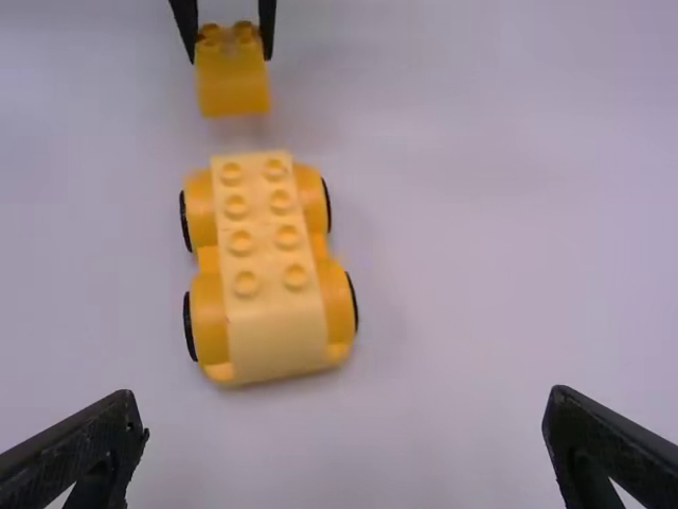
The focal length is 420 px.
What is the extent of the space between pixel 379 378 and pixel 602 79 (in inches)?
11.04

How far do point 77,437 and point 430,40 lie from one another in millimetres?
312

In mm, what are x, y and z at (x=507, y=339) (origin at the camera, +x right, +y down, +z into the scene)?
(73, 35, 181)

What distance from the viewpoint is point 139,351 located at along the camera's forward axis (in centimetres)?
16.0

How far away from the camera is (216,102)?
0.198m

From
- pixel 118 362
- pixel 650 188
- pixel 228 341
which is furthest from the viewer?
pixel 650 188

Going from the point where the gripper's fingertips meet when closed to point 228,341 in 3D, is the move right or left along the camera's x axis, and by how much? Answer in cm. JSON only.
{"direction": "left", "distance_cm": 3.7}

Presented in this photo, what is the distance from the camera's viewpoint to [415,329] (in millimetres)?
178

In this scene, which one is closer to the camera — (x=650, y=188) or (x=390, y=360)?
(x=390, y=360)

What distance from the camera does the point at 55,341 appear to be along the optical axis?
15.8cm

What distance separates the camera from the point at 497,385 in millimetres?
169

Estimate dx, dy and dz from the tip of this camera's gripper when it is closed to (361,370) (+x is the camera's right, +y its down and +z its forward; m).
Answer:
(0.008, 0.010, 0.071)

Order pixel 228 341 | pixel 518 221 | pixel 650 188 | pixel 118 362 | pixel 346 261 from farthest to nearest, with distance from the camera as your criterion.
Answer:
pixel 650 188
pixel 518 221
pixel 346 261
pixel 118 362
pixel 228 341

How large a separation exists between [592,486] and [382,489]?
0.082m

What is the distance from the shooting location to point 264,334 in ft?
0.445

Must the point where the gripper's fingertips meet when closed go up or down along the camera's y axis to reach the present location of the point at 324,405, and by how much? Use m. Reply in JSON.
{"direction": "down", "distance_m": 0.021}

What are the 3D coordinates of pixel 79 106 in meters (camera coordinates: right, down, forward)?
(-0.141, -0.083, 0.223)

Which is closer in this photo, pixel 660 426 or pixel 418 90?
pixel 660 426

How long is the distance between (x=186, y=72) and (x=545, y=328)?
241 millimetres

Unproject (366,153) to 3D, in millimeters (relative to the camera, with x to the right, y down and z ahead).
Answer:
(14, -59, 229)

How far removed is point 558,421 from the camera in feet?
0.291

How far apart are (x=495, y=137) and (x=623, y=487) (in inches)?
8.52

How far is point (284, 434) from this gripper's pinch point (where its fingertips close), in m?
0.066

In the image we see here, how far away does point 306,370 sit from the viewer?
0.151 meters

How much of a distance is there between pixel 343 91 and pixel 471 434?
0.201 m

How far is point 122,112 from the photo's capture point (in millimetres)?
224

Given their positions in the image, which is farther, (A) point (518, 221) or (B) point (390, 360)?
(A) point (518, 221)
